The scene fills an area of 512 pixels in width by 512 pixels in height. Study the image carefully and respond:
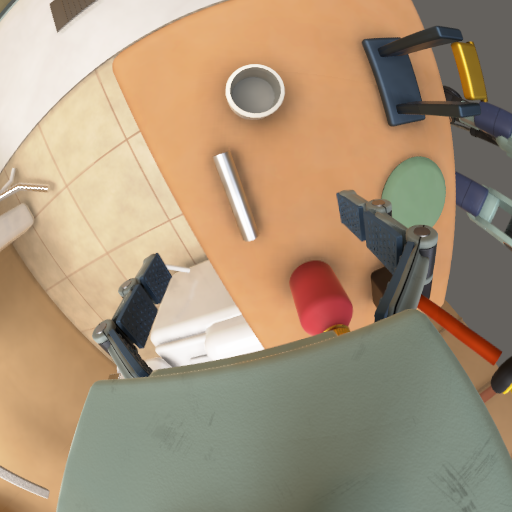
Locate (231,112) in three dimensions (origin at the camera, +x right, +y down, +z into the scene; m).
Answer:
(-0.025, -0.146, 0.209)

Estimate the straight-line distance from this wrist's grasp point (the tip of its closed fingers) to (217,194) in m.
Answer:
0.106

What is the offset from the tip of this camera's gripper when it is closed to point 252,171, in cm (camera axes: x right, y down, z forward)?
(0.2, -7.7, 7.3)

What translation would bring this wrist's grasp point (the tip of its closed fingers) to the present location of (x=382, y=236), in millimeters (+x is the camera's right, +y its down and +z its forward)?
(68, 4, -64)

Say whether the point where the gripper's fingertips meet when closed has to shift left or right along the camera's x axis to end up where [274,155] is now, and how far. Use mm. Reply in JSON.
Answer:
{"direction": "right", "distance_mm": 25}

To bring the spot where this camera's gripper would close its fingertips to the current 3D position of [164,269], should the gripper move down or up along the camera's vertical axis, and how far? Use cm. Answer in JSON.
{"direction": "down", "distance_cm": 2.5}

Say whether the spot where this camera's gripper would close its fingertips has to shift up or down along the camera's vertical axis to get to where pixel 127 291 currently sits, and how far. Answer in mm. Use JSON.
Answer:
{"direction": "down", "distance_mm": 37}

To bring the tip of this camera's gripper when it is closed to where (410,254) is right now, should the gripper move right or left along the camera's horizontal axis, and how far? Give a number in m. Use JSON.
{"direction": "right", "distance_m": 0.068}

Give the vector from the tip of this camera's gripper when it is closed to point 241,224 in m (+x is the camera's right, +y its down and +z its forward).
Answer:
(-0.010, -0.020, 0.084)

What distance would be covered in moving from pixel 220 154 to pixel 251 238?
0.097m

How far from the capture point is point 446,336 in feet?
3.285

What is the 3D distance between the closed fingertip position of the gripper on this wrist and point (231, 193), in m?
0.084

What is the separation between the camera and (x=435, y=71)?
0.174 meters

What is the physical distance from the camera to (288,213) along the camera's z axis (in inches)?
10.63

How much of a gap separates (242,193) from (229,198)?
1.4 centimetres

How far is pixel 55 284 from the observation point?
48.62 inches

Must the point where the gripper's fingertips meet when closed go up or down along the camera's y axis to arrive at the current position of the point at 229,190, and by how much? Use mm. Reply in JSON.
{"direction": "up", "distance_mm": 53}

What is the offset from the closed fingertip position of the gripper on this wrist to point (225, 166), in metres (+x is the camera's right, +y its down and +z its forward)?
(-0.024, -0.074, 0.050)

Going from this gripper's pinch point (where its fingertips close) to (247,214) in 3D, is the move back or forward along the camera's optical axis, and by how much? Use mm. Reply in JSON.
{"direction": "forward", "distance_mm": 79}
